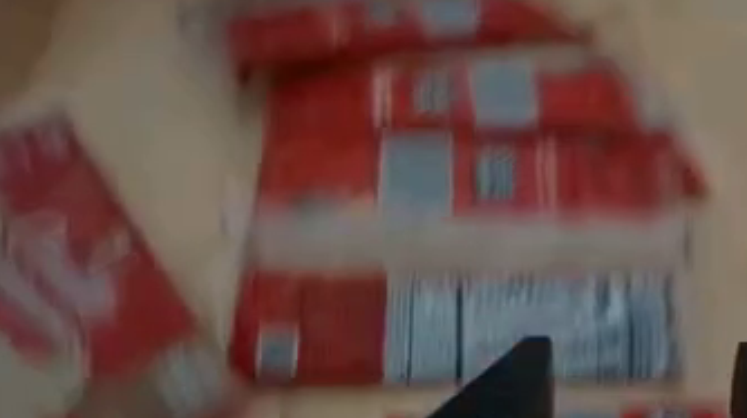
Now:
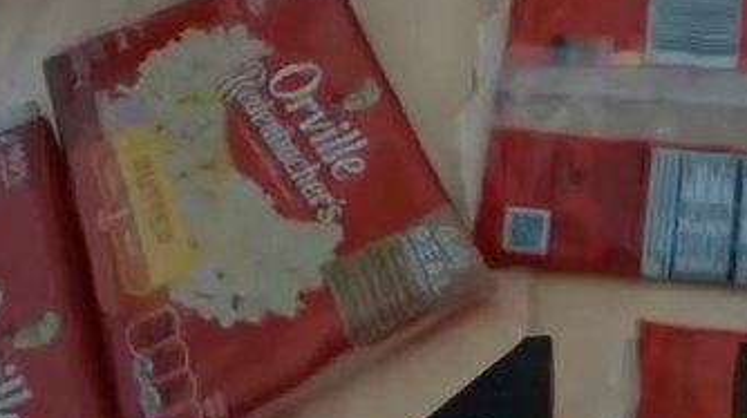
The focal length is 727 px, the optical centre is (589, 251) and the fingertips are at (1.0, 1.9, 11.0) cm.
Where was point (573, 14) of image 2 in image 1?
[314, 178]
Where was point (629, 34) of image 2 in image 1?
[363, 192]
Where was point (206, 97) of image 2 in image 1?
out of view
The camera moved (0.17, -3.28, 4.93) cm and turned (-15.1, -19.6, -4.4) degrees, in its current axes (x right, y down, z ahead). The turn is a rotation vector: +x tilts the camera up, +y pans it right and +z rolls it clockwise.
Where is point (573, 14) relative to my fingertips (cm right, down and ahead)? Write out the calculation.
In image 1: (314, 178)
Lens distortion: small
With the camera's turn undone = (314, 178) rotated by (15.1, 19.6, 4.4) degrees = (581, -27)
Parallax in y = -27 − 14 = -41 px
Pixels from centre = -27 − 251 = -278 px
Depth = (focal length × move down − pixels from centre × move ahead) / parallax = (727 × (-3.28) − (-278) × 4.93) / (-41) = (-2384.56 − (-1370.54)) / (-41) = -1014.02 / (-41) = 24.7 cm
Right of the camera = (x − centre x) × depth / focal length = (573 − 589) × 24.7 / 727 = -0.5 cm
Down from the camera = (y − centre y) × depth / focal length = (14 − 251) × 24.7 / 727 = -8.1 cm
From the fingertips = (right, down, depth) − fingertips = (-0.5, -8.1, 24.7) − (1.0, 1.9, 11.0) = (-1.5, -10.0, 13.7) cm
Would closing now pinch that exact spot? no
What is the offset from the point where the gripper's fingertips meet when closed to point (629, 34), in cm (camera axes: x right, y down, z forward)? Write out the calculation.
In image 1: (363, 192)
Lens distortion: small
With the camera's turn undone = (363, 192) rotated by (15.1, 19.6, 4.4) degrees = (627, -12)
Parallax in y = -12 − 34 = -46 px
Pixels from centre = -12 − 251 = -263 px
Depth = (focal length × move down − pixels from centre × move ahead) / parallax = (727 × (-3.28) − (-263) × 4.93) / (-46) = (-2384.56 − (-1296.59)) / (-46) = -1087.97 / (-46) = 23.7 cm
Right of the camera = (x − centre x) × depth / focal length = (629 − 589) × 23.7 / 727 = 1.3 cm
Down from the camera = (y − centre y) × depth / focal length = (34 − 251) × 23.7 / 727 = -7.1 cm
From the fingertips = (right, down, depth) − fingertips = (1.3, -7.1, 23.7) − (1.0, 1.9, 11.0) = (0.3, -9.0, 12.7) cm
Would closing now pinch that exact spot? no
